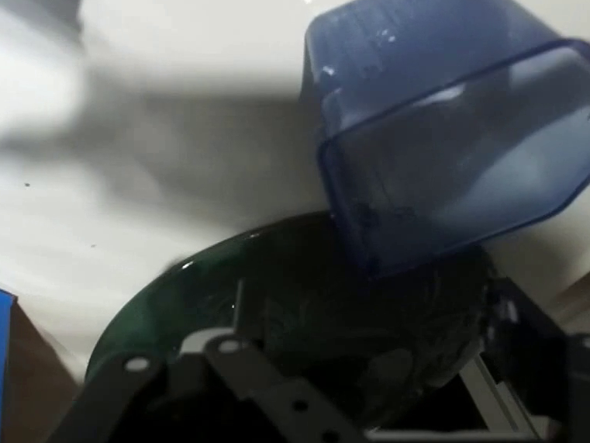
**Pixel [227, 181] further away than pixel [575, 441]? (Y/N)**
Y.

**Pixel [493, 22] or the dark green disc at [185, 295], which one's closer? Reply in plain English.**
Comparing the dark green disc at [185, 295] and pixel [493, 22], the smaller distance from the camera belongs to pixel [493, 22].

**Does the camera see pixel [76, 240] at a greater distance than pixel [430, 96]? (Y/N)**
Y.

